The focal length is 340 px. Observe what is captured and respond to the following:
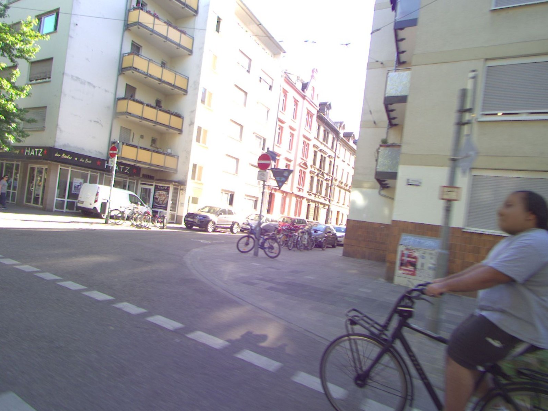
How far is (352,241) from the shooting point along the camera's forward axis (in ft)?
53.3

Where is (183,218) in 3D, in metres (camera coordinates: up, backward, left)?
(-0.85, -23.23, 6.32)

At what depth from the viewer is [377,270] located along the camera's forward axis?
1188 cm

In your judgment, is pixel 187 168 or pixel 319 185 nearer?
pixel 187 168

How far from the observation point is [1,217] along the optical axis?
13537 millimetres

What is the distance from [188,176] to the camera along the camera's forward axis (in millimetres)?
23342

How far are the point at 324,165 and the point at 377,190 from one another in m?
31.9

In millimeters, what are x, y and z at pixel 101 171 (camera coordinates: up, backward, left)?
(2066, -20603, 10720)

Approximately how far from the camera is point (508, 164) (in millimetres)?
8676

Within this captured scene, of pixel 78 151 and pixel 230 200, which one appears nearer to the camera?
pixel 78 151

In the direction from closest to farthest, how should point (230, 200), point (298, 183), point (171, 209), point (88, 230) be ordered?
1. point (88, 230)
2. point (171, 209)
3. point (230, 200)
4. point (298, 183)

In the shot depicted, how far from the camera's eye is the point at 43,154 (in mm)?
17851

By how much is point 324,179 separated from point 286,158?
1266 cm

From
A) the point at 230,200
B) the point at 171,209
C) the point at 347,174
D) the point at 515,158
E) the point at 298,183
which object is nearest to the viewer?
the point at 515,158

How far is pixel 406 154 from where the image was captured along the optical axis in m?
9.75

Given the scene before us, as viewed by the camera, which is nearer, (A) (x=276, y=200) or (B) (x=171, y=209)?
(B) (x=171, y=209)

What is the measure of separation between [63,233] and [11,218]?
4.98m

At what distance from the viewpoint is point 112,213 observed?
62.4 feet

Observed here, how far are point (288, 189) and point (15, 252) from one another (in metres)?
32.1

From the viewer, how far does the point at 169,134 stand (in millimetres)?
24476

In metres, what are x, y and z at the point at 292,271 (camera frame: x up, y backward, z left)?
(-1.80, -9.58, -0.52)

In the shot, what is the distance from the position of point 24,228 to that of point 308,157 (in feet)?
110

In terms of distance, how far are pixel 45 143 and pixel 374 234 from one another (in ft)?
60.4
